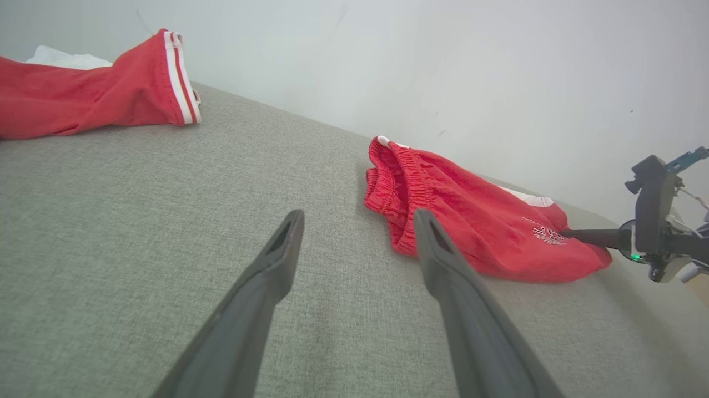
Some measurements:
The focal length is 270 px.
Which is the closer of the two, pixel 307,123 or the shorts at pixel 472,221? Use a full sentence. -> In this photo, of pixel 307,123 and the shorts at pixel 472,221, the one closer to the camera is the shorts at pixel 472,221.
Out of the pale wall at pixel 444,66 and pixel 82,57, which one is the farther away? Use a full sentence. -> Between pixel 82,57 and the pale wall at pixel 444,66, the one that lies farther from the camera is the pale wall at pixel 444,66.
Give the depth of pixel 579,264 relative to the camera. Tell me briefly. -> The camera is separated from pixel 579,264 by 256 mm.
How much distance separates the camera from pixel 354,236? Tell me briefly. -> From the lens, pixel 354,236 is about 222 mm away.
